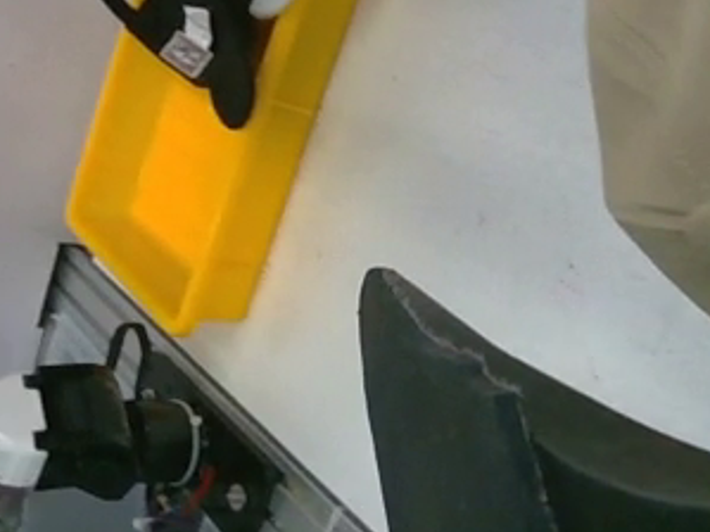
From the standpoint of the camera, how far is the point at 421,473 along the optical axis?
112mm

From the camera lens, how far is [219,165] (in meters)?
0.771

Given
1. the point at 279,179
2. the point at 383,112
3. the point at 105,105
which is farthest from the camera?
the point at 105,105

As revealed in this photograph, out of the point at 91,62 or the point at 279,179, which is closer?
the point at 279,179

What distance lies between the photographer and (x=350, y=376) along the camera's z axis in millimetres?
629

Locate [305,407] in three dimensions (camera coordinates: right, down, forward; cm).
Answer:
(-3.6, 9.7, 66.1)

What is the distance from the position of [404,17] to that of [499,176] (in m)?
0.144

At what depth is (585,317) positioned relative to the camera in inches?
19.88

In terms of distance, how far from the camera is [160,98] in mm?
844

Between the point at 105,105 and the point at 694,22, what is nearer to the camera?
the point at 694,22

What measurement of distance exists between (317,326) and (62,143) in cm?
40.4

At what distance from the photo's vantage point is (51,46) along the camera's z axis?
2.839 ft

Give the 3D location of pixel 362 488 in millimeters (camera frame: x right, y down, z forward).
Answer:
(2, 139, 611)

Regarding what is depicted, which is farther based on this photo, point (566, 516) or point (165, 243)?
point (165, 243)

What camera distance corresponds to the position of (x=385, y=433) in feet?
0.434

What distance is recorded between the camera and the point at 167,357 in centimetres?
79.2

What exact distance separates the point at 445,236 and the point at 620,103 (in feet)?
1.107

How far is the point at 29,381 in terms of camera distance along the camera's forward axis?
64.4 centimetres

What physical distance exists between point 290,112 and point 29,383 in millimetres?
269

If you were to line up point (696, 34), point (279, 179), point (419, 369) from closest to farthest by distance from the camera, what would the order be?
point (419, 369), point (696, 34), point (279, 179)

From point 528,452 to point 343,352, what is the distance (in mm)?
559

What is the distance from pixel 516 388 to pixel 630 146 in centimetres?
15.8

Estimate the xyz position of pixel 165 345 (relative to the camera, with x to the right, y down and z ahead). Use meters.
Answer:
(-0.167, 0.070, 0.810)
